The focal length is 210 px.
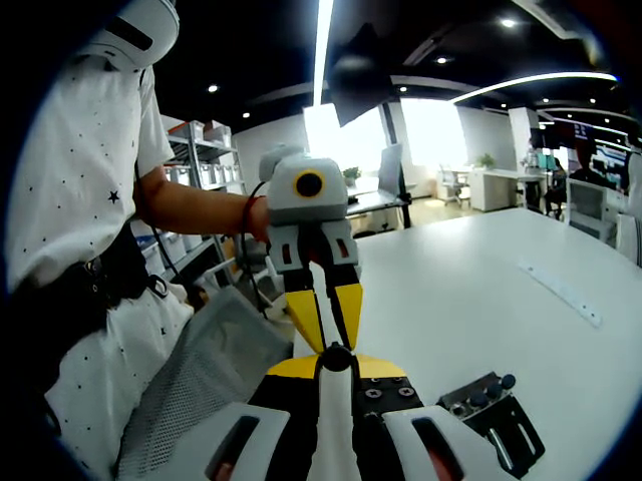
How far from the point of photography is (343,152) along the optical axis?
404.7 centimetres

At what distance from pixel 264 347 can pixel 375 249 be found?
48.7cm

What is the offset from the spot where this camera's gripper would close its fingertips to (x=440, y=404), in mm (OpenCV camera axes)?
(119, 106, 47)

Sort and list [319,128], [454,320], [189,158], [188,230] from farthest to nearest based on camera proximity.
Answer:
[319,128] > [189,158] > [454,320] > [188,230]

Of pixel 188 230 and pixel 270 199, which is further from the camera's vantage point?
pixel 188 230

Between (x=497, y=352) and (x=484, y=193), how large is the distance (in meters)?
3.941

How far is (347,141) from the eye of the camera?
13.027ft

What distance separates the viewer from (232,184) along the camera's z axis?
2.577 metres

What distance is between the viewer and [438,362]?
0.861 ft

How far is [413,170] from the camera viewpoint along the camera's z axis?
14.099ft

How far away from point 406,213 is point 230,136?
2930mm

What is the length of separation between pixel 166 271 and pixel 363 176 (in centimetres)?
386.0

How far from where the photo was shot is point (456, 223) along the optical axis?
763 mm

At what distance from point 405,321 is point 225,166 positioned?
9.121 feet

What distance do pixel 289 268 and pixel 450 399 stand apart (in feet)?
0.738

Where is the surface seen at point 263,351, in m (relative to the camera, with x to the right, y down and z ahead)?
(-0.114, 0.161, 0.318)

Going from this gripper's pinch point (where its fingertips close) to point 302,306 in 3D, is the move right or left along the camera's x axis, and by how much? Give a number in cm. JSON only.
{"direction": "left", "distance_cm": 2.7}

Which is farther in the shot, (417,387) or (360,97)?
(360,97)

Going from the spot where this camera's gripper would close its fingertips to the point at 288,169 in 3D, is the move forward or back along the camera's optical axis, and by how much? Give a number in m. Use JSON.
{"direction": "forward", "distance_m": 0.052}

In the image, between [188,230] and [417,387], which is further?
[188,230]

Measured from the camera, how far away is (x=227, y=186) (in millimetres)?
2625

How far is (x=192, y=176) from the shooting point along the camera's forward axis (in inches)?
62.38

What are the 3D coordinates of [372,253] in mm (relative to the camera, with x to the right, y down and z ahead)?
(133, -7, 674)

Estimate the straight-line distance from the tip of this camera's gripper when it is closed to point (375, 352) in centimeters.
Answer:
22.5

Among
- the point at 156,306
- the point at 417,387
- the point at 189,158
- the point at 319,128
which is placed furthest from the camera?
the point at 319,128

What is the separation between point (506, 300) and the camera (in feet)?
1.062

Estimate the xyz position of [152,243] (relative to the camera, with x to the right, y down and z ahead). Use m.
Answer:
(-1.201, -0.082, 1.061)
